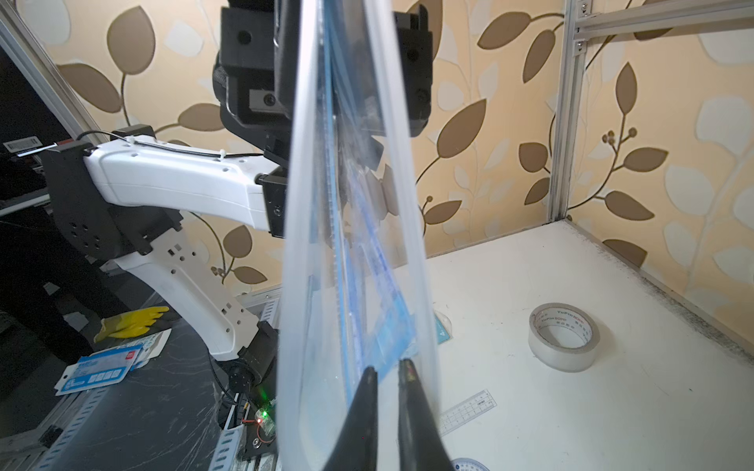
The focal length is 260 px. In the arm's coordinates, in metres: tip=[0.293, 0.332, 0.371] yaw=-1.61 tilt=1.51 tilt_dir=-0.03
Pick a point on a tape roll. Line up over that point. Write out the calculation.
Tape roll: pixel (566, 350)
Going straight down, the gripper lands: below the picture
Error right in the picture ≈ 0.212 m
Error up in the picture ≈ 0.207 m
Picture right, in the arm's axes = (cos(yaw), sin(yaw)) = (cos(-1.61), sin(-1.61)) = (-0.039, -0.999)
Picture up, in the arm's axes = (-sin(yaw), cos(yaw)) = (0.999, -0.039)
Move = error right * picture right + error up * picture up = 0.212 * (-0.039, -0.999) + 0.207 * (0.999, -0.039) = (0.199, -0.220) m
Goal = tip + move = (0.293, 0.332) + (0.199, -0.220) = (0.492, 0.112) m
Distance to move = sqrt(0.199^2 + (-0.220)^2) = 0.297 m
Lined up already (within 0.02 m)? 0.297 >= 0.02, so no
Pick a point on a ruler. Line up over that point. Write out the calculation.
Ruler: pixel (480, 403)
Going straight down, the gripper lands: below the picture
Error right in the picture ≈ 0.071 m
Error up in the picture ≈ 0.175 m
Picture right, in the arm's axes = (cos(yaw), sin(yaw)) = (cos(-1.61), sin(-1.61)) = (-0.039, -0.999)
Picture up, in the arm's axes = (-sin(yaw), cos(yaw)) = (0.999, -0.039)
Move = error right * picture right + error up * picture up = 0.071 * (-0.039, -0.999) + 0.175 * (0.999, -0.039) = (0.172, -0.078) m
Goal = tip + move = (0.293, 0.332) + (0.172, -0.078) = (0.465, 0.254) m
Distance to move = sqrt(0.172^2 + (-0.078)^2) = 0.189 m
Lined up already (within 0.02 m)? 0.189 >= 0.02, so no
